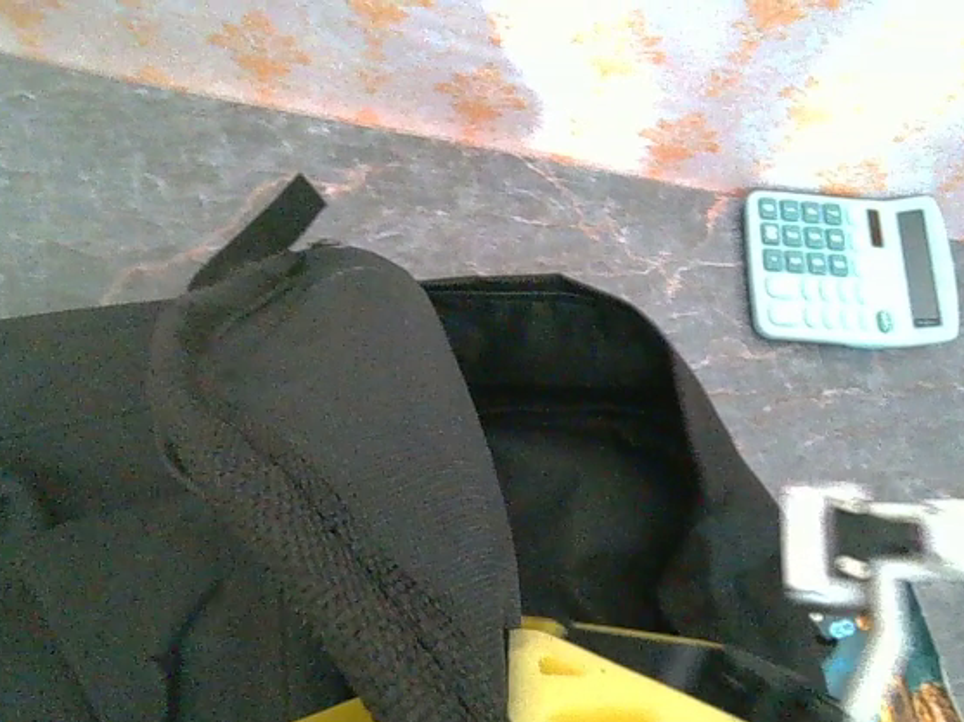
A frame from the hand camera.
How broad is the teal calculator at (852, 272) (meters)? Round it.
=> roughly 0.15 m
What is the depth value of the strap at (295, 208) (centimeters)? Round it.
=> roughly 44 cm
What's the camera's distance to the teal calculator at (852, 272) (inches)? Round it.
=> roughly 20 in
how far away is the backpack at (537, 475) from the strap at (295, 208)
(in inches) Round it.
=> roughly 9 in
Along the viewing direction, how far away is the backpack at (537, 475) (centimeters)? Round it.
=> roughly 34 cm
